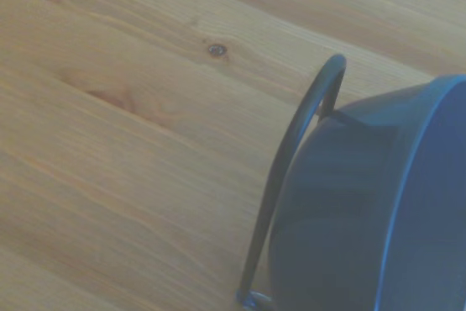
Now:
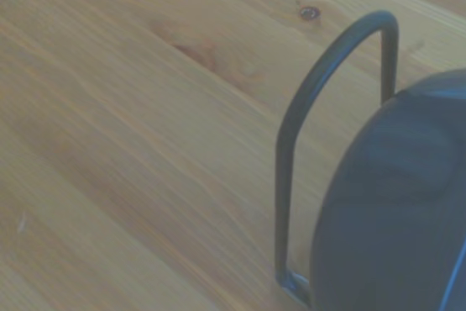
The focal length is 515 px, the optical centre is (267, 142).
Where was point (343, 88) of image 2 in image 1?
[261, 115]
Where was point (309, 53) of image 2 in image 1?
[224, 86]
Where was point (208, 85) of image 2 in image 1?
[131, 127]
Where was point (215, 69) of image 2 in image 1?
[135, 110]
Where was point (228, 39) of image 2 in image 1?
[143, 80]
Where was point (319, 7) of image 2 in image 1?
[225, 43]
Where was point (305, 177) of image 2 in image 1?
[243, 201]
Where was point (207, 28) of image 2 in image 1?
[119, 72]
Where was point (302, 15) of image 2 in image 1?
[211, 52]
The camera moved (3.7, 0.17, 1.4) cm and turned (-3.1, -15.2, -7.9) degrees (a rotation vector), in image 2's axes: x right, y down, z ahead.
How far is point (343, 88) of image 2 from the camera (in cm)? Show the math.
In image 1: (261, 115)
Lens distortion: small
Corrected for the turn = (261, 115) rotated by (3.1, 15.2, 7.9) degrees = (406, 95)
Parallax in x = 406 - 343 = 63 px
Pixels from centre = 406 - 267 = 139 px
Depth = (focal length * move right - pixels from centre * move ahead) / parallax = (515 * 3.7 - 139 * 1.4) / 63 = (1905.5 - 194.6) / 63 = 1710.9 / 63 = 27.2 cm
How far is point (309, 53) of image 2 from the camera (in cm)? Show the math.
In image 1: (224, 86)
Lens distortion: small
Corrected for the turn = (224, 86) rotated by (3.1, 15.2, 7.9) degrees = (372, 61)
Parallax in x = 372 - 309 = 63 px
Pixels from centre = 372 - 267 = 105 px
Depth = (focal length * move right - pixels from centre * move ahead) / parallax = (515 * 3.7 - 105 * 1.4) / 63 = (1905.5 - 147) / 63 = 1758.5 / 63 = 27.9 cm
